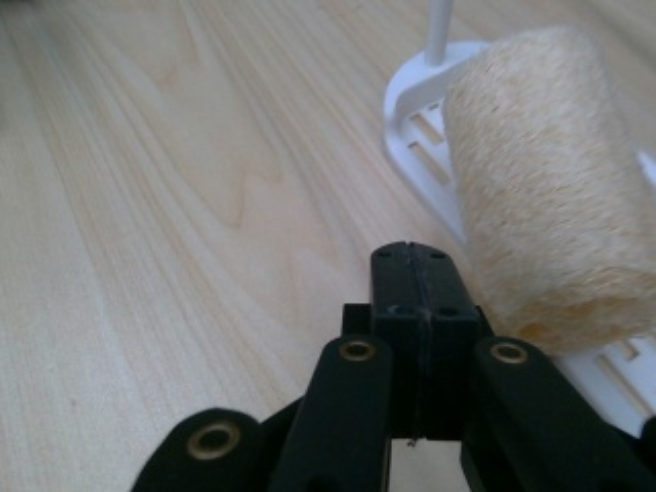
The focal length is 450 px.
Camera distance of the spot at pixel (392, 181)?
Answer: 6.4 in or so.
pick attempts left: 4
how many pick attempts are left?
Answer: 4 attempts
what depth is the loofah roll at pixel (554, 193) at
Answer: The camera is 3.9 in from the loofah roll at pixel (554, 193).
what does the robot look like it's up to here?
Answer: It looks like the gripper is working around a loofah on a white rack, either placing it or about to pick it up.
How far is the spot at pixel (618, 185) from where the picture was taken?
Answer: I'd estimate 3.7 in.
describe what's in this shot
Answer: A closed black gripper is over a light wood-grain surface, next to a beige cylindrical loofah resting on a white slotted rack.
